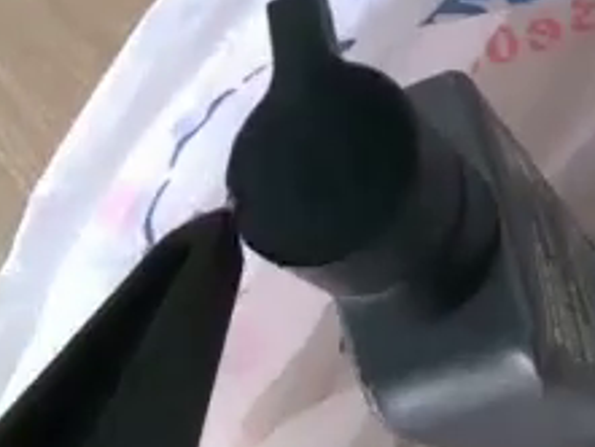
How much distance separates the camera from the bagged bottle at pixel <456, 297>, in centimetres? I'd say 13.8 cm.
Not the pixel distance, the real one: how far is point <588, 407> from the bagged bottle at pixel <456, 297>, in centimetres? roughly 4.7 cm
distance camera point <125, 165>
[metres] I'd say 0.181 m.
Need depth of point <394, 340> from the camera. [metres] The depth is 0.143 m.
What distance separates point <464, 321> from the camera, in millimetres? Roughly 139 mm.
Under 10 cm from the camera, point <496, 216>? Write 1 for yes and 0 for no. 0
